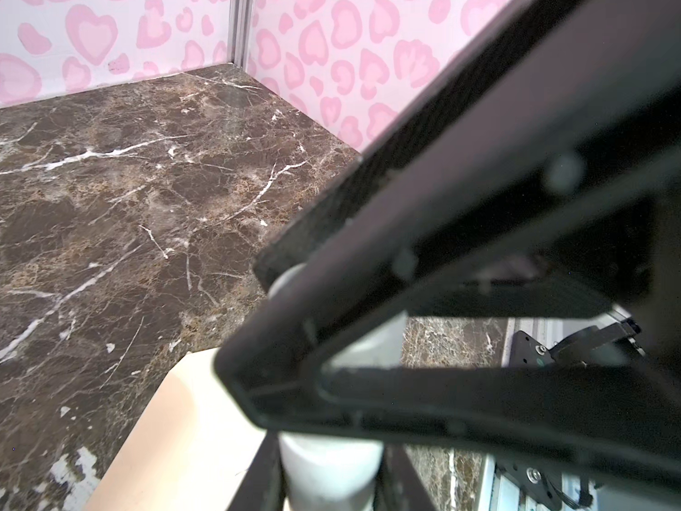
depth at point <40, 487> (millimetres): 201
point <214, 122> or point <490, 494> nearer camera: point <490, 494>
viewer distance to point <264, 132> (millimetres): 547
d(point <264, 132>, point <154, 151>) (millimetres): 190
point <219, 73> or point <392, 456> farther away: point <219, 73>
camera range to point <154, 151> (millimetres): 425
